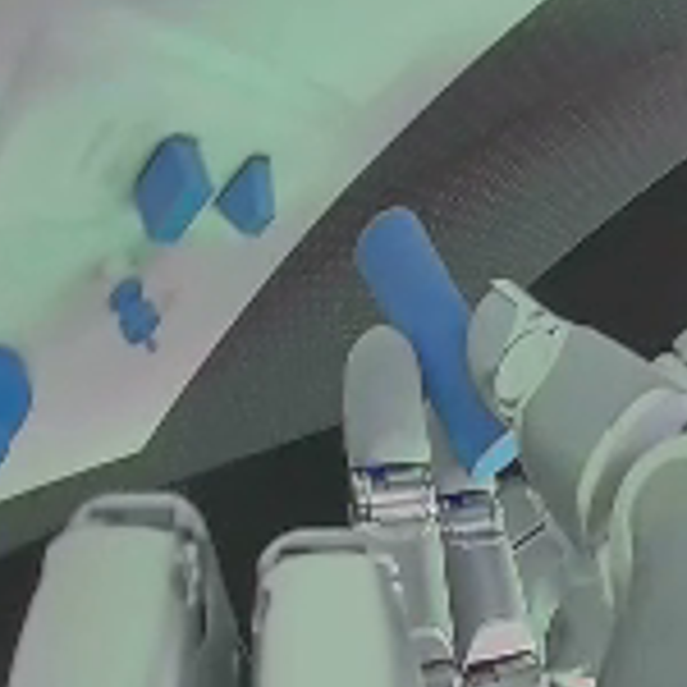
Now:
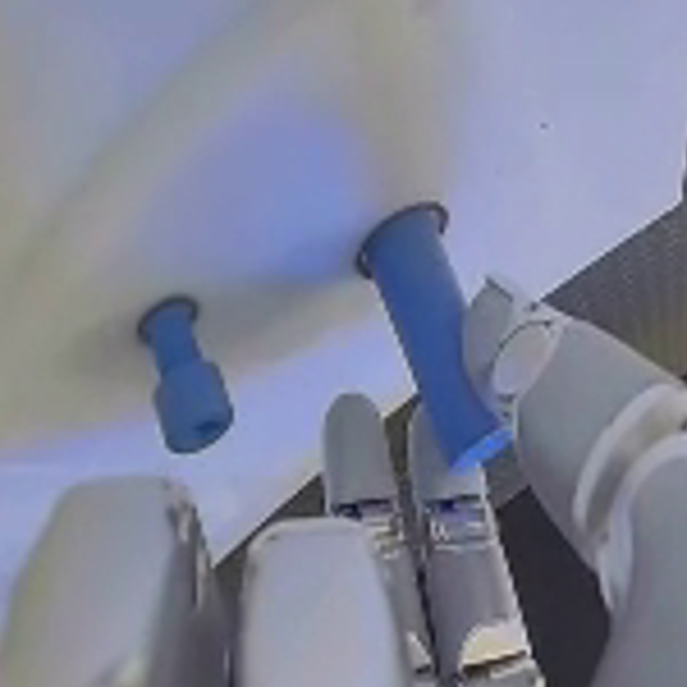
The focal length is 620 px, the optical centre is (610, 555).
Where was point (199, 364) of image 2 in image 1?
out of view
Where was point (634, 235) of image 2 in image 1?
out of view
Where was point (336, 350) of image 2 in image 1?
out of view
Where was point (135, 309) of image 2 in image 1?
out of view
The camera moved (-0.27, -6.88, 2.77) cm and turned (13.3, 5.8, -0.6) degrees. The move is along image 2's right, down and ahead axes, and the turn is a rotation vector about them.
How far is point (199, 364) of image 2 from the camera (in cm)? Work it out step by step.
In image 1: out of view, so can't triangulate
Estimated depth ≈ 8.9 cm
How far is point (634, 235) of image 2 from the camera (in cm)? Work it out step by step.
In image 1: out of view, so can't triangulate
Estimated depth ≈ 22.6 cm
